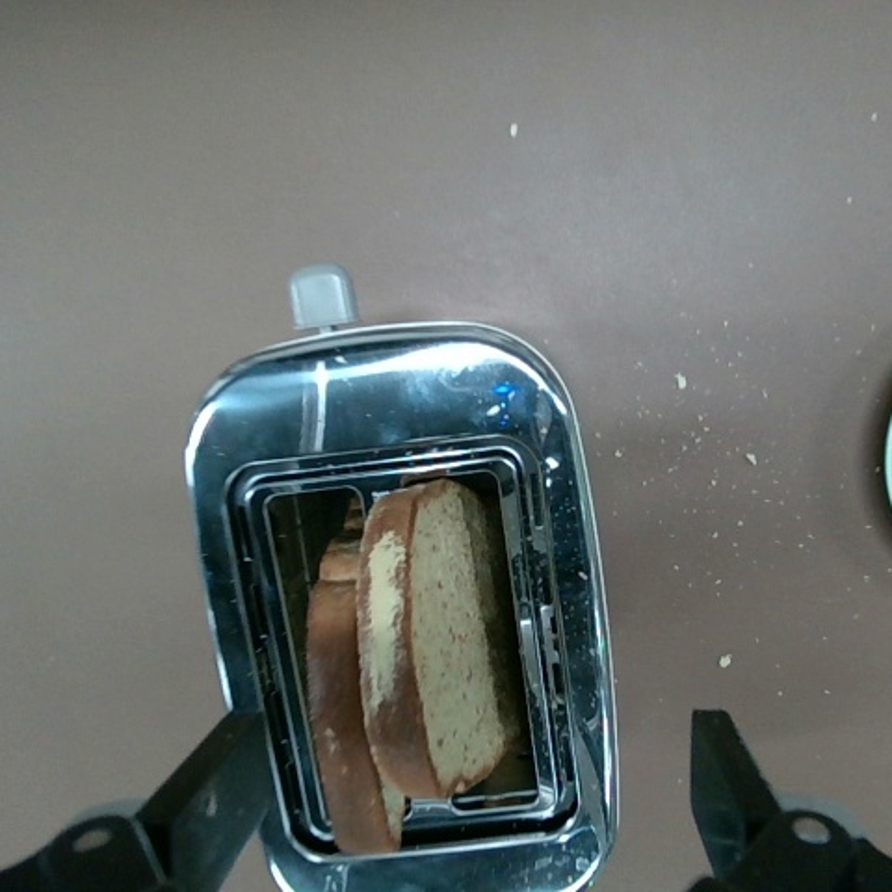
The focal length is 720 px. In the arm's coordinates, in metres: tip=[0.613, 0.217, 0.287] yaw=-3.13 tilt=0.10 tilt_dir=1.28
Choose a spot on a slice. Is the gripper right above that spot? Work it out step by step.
Slice: pixel (439, 658)
Going straight down, the gripper lands at: (507, 569)
Offset right in the image ≈ -0.021 m
Offset up in the image ≈ -0.018 m
Image right, in the arm's axes = (cos(yaw), sin(yaw)) = (cos(-3.13), sin(-3.13)) = (-1.000, -0.012)
Image up, in the arm's axes = (-sin(yaw), cos(yaw)) = (0.012, -1.000)
Move = offset right · image right + offset up · image up = -0.021 · (-1.000, -0.012) + (-0.018) · (0.012, -1.000) = (0.021, 0.018) m
Goal = tip + move = (0.613, 0.217) + (0.021, 0.018) = (0.634, 0.235) m
Length of the move = √(0.021² + 0.018²) = 0.028 m
Lined up (within 0.02 m)? 0.028 ≥ 0.02, so no
